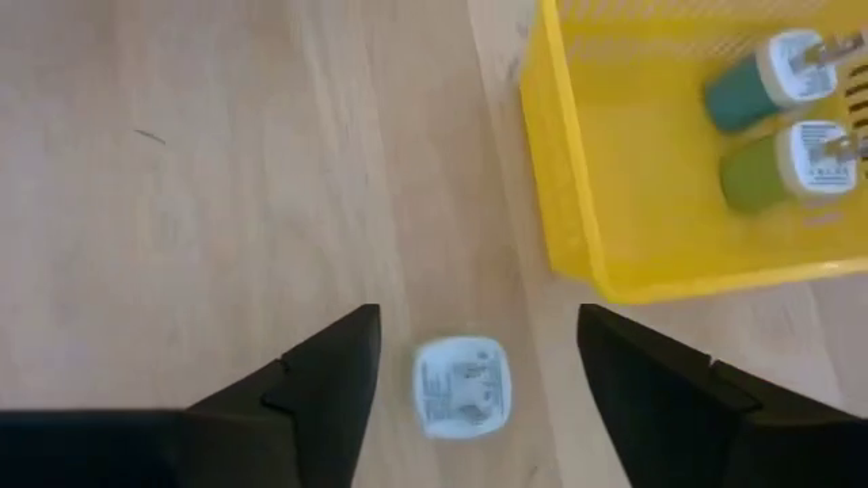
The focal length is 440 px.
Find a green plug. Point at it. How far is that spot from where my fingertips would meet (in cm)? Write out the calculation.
Where the fingertips would meet: pixel (479, 320), depth ≈ 10.9 cm
Green plug: pixel (461, 387), depth ≈ 14.9 cm
Forward = object depth - fingertip depth = 14.9 - 10.9 = 4.0 cm
Right of the fingertips ≈ -0.2 cm
Down from the fingertips ≈ 3.0 cm
Straight-line distance = √(forward² + right² + down²) = √(4.0² + (-0.2)² + 3.0²) = 5.0 cm
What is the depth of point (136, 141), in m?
0.154
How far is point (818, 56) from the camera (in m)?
0.167
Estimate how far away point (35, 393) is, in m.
0.137
